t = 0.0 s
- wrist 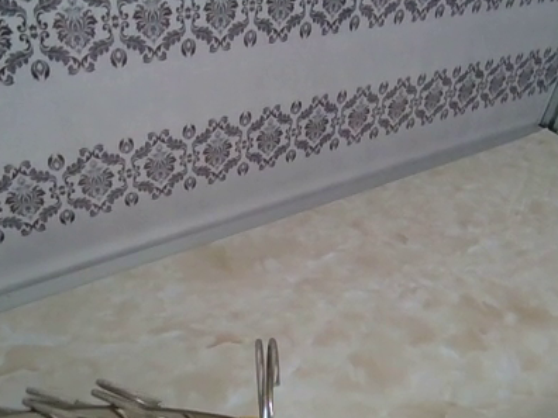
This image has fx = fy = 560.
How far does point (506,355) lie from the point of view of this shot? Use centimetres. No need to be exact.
46 centimeters
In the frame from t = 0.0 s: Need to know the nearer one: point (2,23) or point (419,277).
point (2,23)
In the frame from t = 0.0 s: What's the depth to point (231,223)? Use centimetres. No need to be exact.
57 centimeters
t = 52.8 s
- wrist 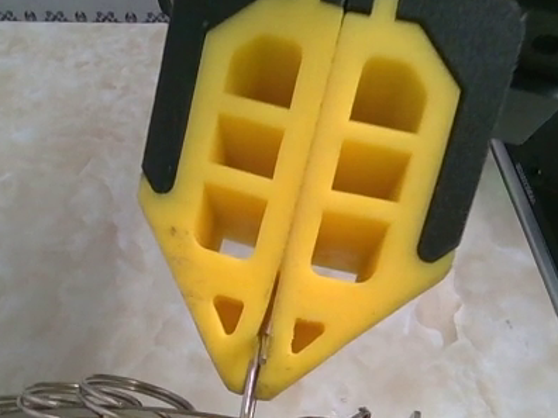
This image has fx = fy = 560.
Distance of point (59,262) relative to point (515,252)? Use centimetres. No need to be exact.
30 centimeters
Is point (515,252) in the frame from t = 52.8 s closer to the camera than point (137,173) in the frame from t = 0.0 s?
yes
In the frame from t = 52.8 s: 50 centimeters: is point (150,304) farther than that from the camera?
no
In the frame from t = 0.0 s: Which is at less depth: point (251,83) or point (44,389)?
point (44,389)
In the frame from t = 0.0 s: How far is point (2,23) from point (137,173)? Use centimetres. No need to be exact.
17 centimeters
